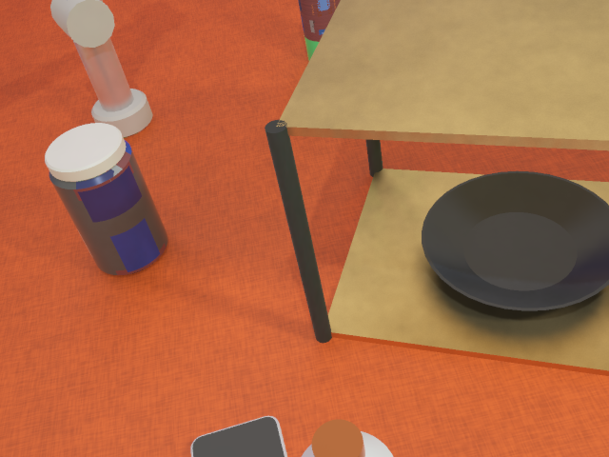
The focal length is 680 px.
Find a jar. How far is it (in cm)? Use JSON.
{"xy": [107, 198], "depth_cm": 64.7}
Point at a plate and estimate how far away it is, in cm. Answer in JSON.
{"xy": [520, 240], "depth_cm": 65.4}
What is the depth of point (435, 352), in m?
0.592
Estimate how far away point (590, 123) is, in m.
0.413
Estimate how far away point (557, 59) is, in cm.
46.7
